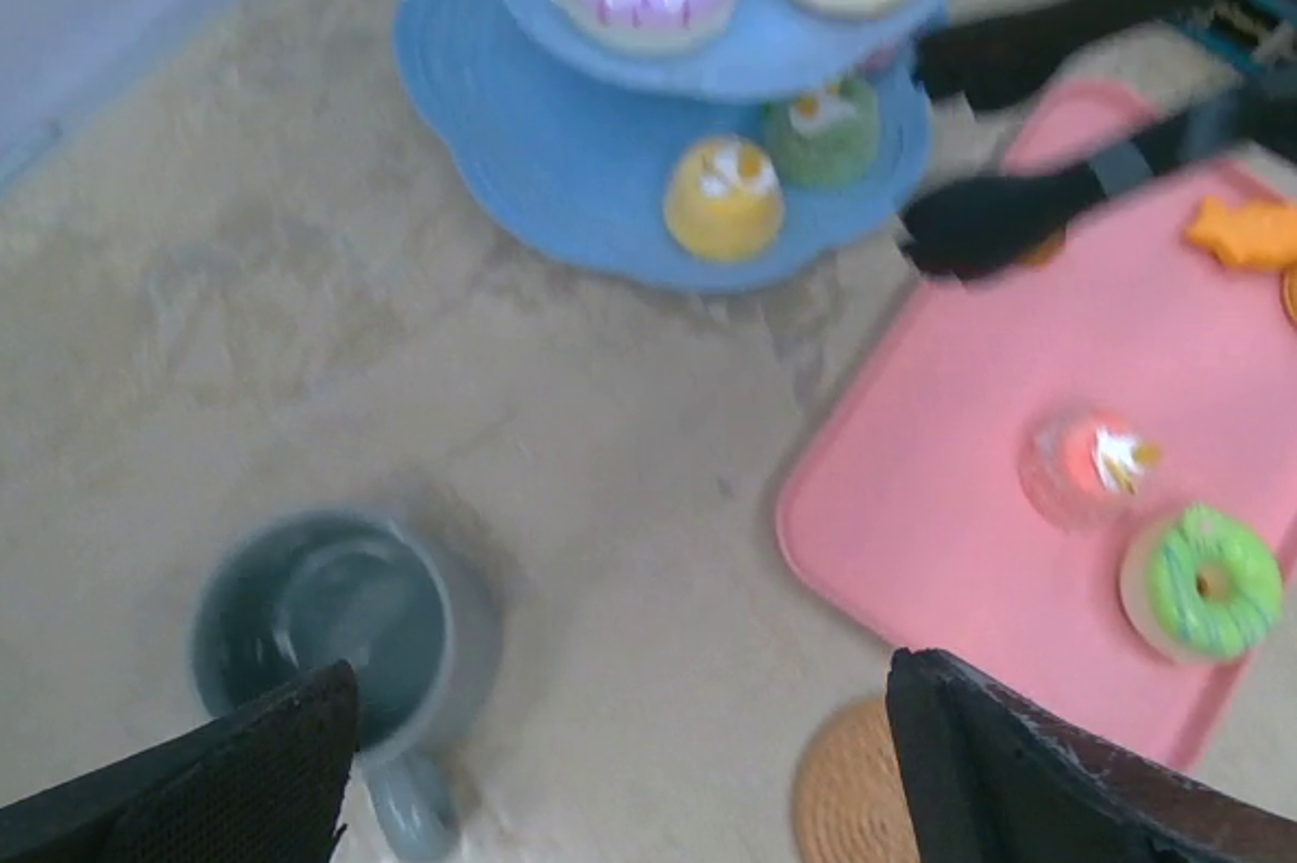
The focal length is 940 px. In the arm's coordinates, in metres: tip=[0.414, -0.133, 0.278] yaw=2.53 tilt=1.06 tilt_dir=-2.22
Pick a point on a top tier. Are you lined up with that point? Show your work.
Top tier: pixel (785, 49)
Spot straight below the gripper: (620, 715)
Error right in the image ≈ 0.054 m
Error up in the image ≈ 0.238 m
Image right, in the arm's axes = (cos(yaw), sin(yaw)) = (cos(2.53), sin(2.53)) = (-0.819, 0.574)
Image up, in the arm's axes = (-sin(yaw), cos(yaw)) = (-0.574, -0.819)
Move = error right * image right + error up * image up = 0.054 * (-0.819, 0.574) + 0.238 * (-0.574, -0.819) = (-0.181, -0.164) m
Target = tip + move = (0.414, -0.133) + (-0.181, -0.164) = (0.233, -0.297) m
Length of the move = sqrt((-0.181)^2 + (-0.164)^2) = 0.244 m
Lined up (within 0.02 m)? 0.244 >= 0.02, so no
